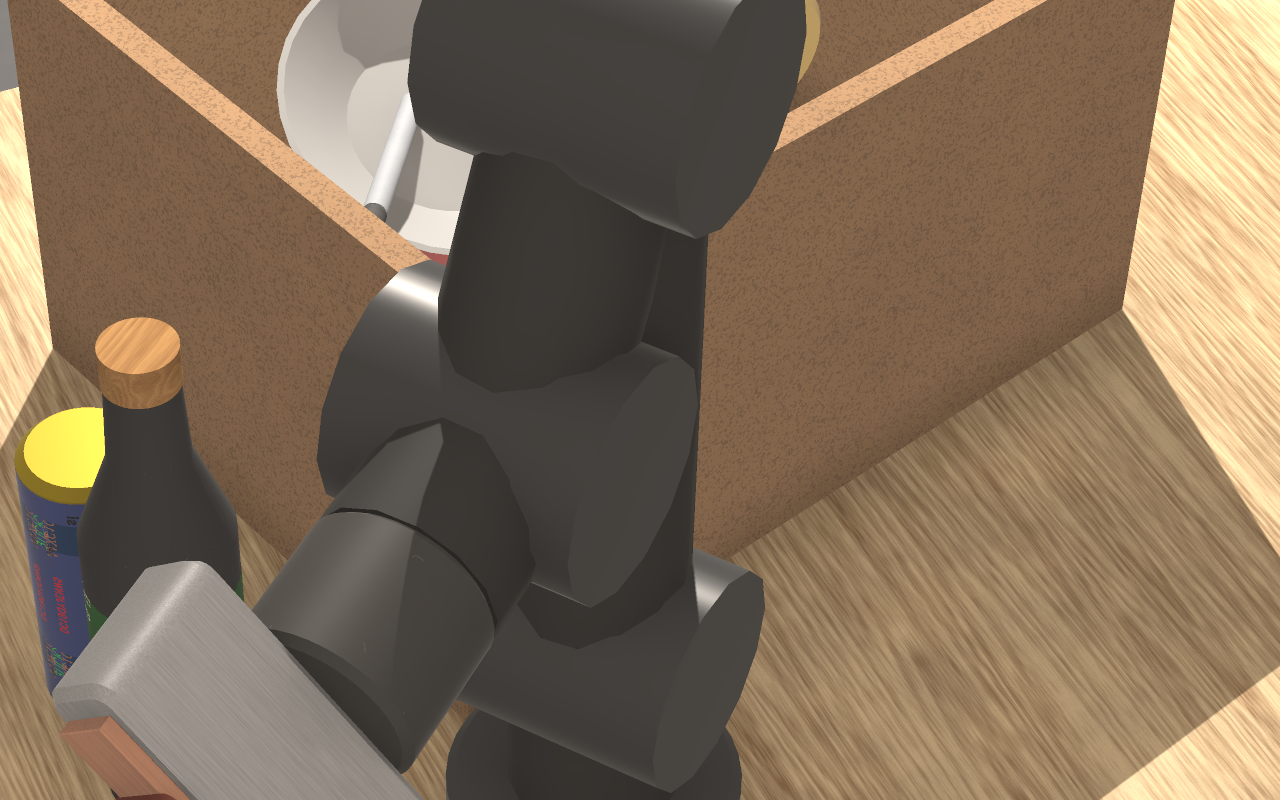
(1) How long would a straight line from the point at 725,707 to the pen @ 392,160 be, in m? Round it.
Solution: 0.3 m.
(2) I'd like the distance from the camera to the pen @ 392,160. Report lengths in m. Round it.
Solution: 1.4 m.
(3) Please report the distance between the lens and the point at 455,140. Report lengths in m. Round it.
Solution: 1.0 m.
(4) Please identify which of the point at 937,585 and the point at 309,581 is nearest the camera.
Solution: The point at 309,581.
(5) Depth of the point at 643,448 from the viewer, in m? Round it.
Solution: 1.1 m.
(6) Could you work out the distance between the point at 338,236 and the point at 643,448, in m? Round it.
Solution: 0.2 m.
